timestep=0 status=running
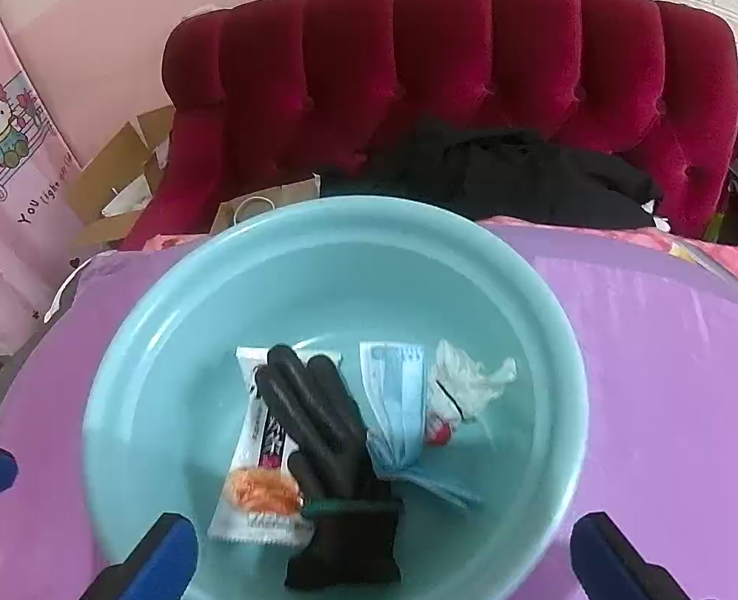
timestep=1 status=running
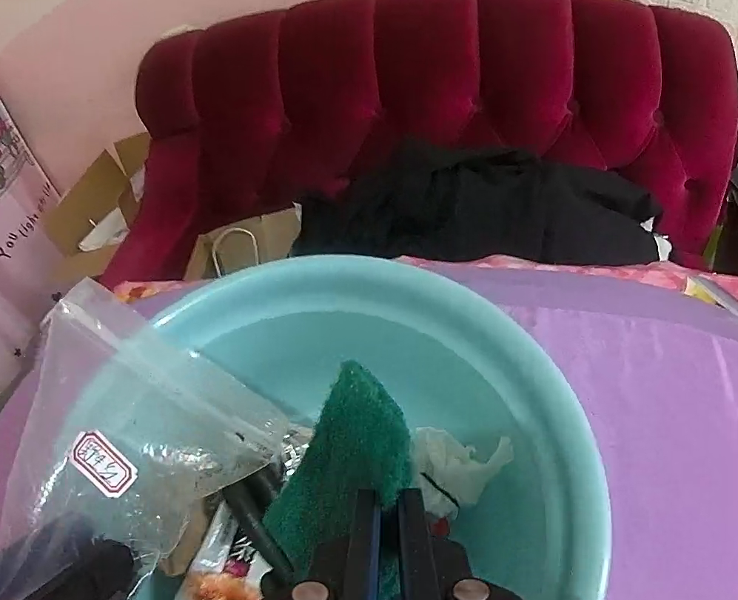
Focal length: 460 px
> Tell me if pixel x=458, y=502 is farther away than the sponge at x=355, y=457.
yes
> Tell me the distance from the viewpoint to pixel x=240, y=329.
25.7 cm
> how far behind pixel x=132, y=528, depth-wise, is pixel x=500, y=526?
6.0 cm
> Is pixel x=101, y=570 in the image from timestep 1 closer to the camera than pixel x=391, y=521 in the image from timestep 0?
yes
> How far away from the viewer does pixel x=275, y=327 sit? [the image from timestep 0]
32.3 cm
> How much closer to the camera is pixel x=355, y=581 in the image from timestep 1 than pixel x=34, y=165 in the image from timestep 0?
98.0 cm
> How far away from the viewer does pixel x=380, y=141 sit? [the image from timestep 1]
84.2 cm
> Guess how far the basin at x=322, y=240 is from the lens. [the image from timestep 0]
30.6 cm
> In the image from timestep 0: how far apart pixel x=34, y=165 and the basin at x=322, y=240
128.6 cm
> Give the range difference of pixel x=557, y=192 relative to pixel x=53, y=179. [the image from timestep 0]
-43.9 cm
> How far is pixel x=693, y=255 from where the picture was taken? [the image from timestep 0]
36.0 cm
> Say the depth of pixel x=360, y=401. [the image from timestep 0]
30.1 cm
